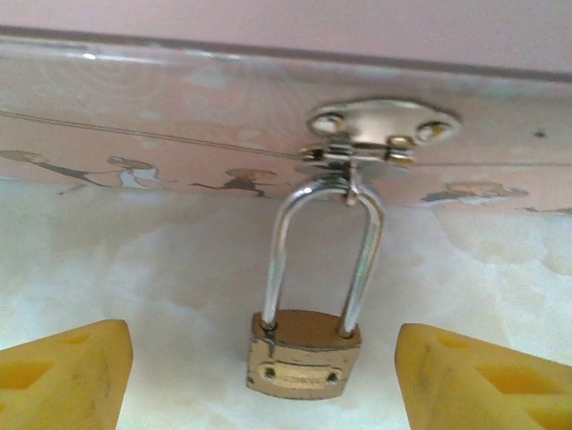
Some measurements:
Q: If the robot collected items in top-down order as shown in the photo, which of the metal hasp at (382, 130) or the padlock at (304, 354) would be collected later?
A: The padlock
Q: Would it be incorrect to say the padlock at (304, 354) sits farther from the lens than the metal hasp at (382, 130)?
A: No
